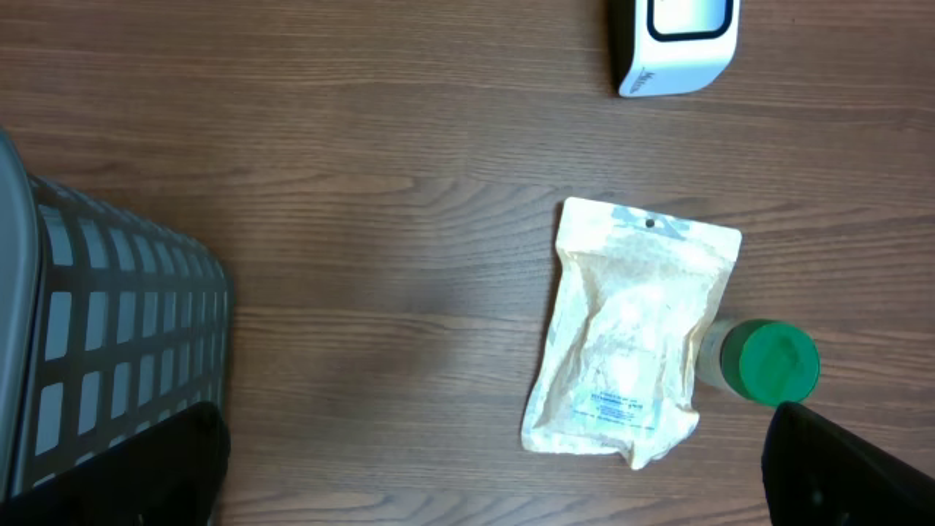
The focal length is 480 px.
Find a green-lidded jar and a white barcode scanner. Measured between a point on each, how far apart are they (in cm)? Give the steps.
Green-lidded jar: pixel (757, 352), depth ~ 36.0 cm
White barcode scanner: pixel (674, 35), depth ~ 38.4 cm
Difference in the image plane ~ 26.0 cm
Depth difference = 38.4 - 36.0 = 2.4 cm
Distance = sqrt(difference in the image plane**2 + depth difference**2) = sqrt(26.0**2 + 2.4**2) = 26.1 cm
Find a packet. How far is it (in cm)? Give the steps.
Position in the image: (647, 262)
Edges: (609, 453), (653, 213)
Apparent span = sqrt((653 - 609)**2 + (453 - 213)**2) = 244 px
Physical span ~ 21.7 cm
Depth = focal length * physical span / apparent span = 480 * 21.7 / 244 = 42.7 cm
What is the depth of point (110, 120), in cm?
41.6
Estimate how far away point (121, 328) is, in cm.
22.5
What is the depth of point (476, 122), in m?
0.437
